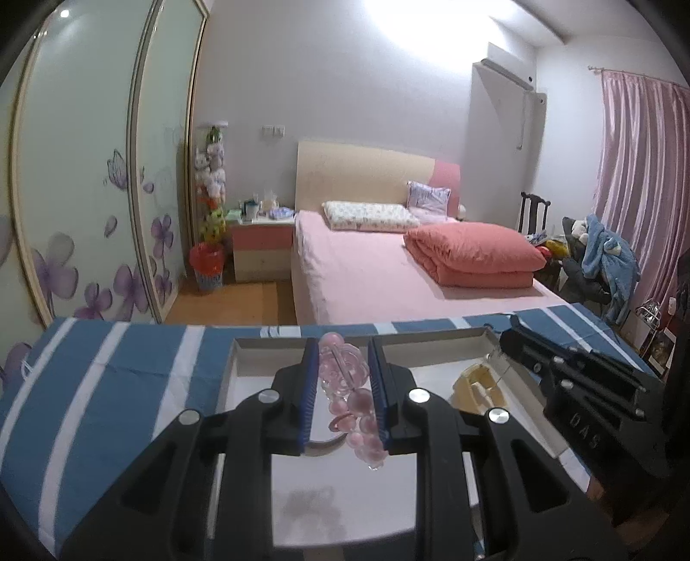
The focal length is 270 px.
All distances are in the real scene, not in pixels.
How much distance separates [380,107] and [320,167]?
73.0 centimetres

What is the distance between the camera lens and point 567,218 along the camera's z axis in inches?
62.68

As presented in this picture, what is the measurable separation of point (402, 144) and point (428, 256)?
1.235 metres

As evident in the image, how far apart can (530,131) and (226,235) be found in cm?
336.4

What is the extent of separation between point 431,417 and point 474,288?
1.297 meters

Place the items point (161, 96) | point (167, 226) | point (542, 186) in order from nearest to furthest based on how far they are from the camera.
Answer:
1. point (161, 96)
2. point (167, 226)
3. point (542, 186)

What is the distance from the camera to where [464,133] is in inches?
80.59

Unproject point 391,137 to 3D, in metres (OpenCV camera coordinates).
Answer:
(0.398, -1.201, 1.963)

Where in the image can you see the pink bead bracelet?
(350, 388)

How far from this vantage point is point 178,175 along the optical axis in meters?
1.531

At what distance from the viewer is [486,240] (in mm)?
1174

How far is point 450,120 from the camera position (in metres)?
1.968

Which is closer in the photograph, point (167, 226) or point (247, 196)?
point (167, 226)

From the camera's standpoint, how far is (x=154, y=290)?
1.244 metres

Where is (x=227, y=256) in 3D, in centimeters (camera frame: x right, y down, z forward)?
(-90.4, -19.7, 191.0)

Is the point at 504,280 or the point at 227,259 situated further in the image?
the point at 227,259

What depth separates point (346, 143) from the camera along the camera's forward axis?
191.5 cm

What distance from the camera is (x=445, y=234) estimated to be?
122.0cm
